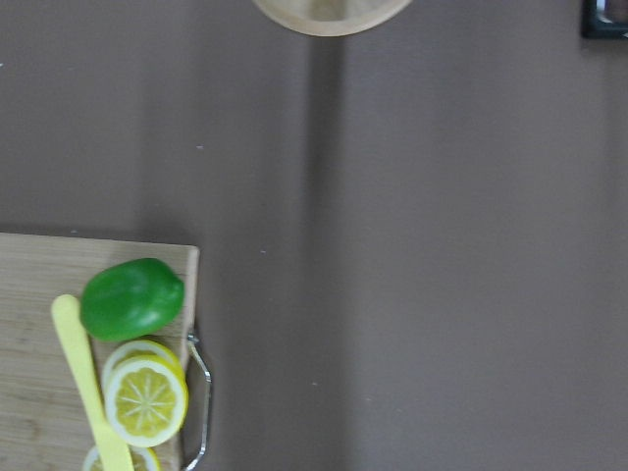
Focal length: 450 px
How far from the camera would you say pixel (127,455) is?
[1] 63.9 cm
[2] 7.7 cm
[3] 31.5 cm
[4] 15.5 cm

[3] 31.5 cm

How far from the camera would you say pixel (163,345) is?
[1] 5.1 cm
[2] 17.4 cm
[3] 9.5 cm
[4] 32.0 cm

[4] 32.0 cm

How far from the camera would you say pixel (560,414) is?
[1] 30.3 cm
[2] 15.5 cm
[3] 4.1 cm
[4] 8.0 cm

[1] 30.3 cm

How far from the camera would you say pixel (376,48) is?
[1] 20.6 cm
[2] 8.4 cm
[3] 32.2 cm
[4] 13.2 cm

[3] 32.2 cm

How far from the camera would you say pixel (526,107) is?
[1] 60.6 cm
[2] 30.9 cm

[2] 30.9 cm

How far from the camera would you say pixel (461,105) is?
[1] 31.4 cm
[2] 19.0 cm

[1] 31.4 cm

